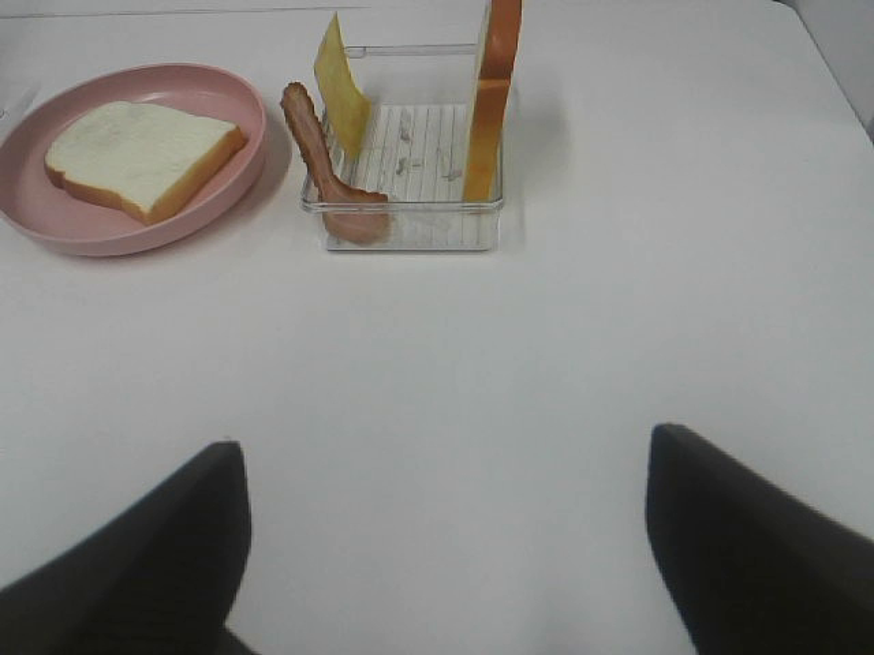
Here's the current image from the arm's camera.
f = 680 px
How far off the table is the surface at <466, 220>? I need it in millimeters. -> 30
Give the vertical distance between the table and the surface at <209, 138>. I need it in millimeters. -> 26
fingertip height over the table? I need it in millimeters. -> 228
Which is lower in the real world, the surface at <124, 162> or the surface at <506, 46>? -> surface at <124, 162>
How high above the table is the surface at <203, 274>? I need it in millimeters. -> 0
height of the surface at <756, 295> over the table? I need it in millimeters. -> 0
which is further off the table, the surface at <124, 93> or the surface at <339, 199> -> surface at <339, 199>
